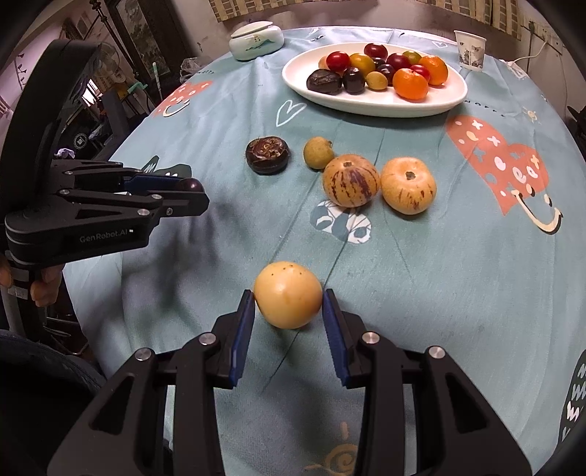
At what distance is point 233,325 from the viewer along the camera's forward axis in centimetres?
8.4

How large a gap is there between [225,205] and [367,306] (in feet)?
0.478

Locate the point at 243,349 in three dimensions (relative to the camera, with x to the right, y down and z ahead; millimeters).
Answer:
(-19, 44, 81)

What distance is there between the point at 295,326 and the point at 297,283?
0.024 m

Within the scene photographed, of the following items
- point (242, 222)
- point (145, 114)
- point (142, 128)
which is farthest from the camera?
point (145, 114)

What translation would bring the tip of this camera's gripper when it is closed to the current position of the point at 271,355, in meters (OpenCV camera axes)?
(-0.013, 0.038, 0.001)

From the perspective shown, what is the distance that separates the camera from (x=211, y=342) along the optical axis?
0.072 meters

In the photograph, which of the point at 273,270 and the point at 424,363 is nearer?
the point at 424,363

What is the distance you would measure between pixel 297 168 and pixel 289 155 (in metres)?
0.020

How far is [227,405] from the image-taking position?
116 mm

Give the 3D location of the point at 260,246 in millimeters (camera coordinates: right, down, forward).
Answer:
(-22, 5, 169)

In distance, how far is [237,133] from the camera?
0.813ft

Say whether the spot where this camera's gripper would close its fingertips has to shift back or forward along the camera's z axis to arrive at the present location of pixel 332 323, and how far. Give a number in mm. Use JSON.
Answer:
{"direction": "back", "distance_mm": 39}

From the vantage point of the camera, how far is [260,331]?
5.48 inches

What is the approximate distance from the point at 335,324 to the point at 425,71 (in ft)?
1.016

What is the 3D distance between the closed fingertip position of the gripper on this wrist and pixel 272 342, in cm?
3.3

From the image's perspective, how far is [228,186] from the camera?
208 mm

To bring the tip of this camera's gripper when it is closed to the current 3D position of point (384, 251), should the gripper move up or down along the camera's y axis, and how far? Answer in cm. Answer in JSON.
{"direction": "up", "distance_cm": 2.8}

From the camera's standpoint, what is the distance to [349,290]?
14.0 centimetres

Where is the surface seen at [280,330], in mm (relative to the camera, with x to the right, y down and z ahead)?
(-6, 59, 137)

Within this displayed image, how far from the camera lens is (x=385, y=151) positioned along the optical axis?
0.181 metres

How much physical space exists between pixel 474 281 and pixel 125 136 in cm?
228.0

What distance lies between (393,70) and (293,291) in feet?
0.969

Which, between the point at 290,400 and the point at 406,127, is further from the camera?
the point at 406,127

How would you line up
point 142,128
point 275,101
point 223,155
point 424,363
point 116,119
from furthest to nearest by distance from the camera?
point 116,119 → point 142,128 → point 275,101 → point 223,155 → point 424,363

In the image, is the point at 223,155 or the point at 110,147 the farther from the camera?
the point at 110,147

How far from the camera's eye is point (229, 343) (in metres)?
0.074
